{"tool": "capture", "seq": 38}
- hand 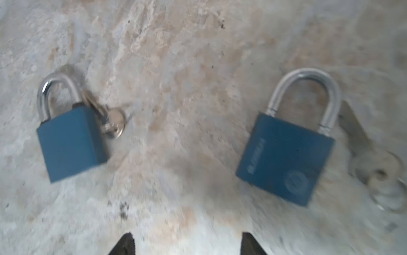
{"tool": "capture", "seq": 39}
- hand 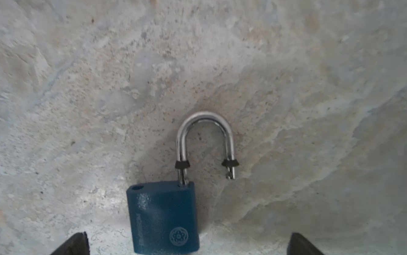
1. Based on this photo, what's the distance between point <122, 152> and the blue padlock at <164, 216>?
4.2 centimeters.
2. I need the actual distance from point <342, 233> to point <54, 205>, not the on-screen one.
17.2 centimeters.
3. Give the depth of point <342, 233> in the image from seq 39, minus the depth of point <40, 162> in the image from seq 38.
-2.9 centimeters.
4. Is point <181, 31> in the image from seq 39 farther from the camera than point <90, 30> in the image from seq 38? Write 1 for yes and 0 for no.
0
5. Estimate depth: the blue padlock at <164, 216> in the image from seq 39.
10.7 centimeters.
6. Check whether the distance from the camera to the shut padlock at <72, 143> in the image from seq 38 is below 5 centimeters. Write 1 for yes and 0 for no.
0
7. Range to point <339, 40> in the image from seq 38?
11.4 centimeters.
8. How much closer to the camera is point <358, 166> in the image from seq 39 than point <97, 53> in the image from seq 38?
2.2 centimeters.
